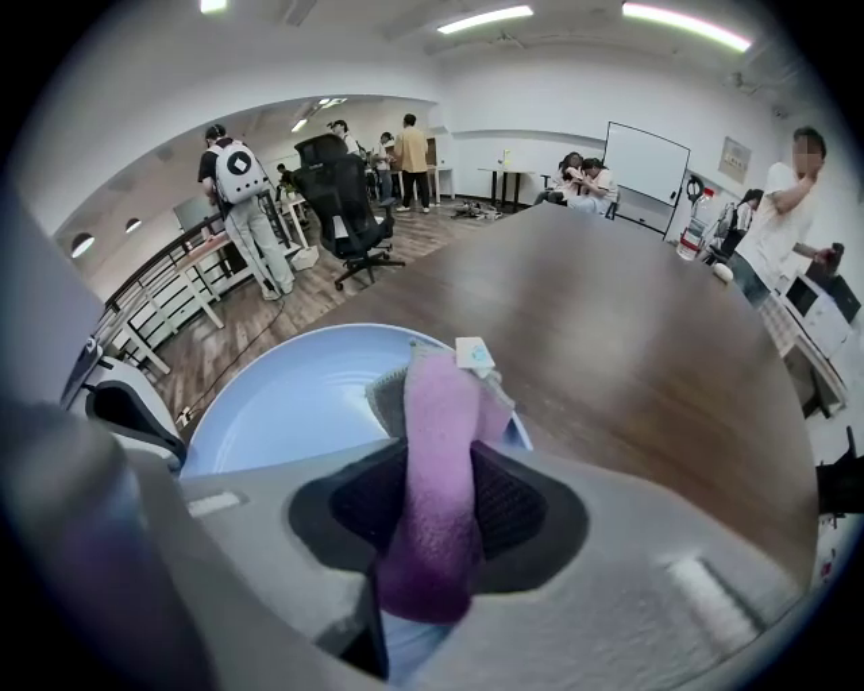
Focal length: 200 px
The breadth of the small white tag at (477, 355) is about 2.0 cm.
The cloth at (439, 393) lies at a distance from the small white tag at (477, 355) of about 3.1 cm.
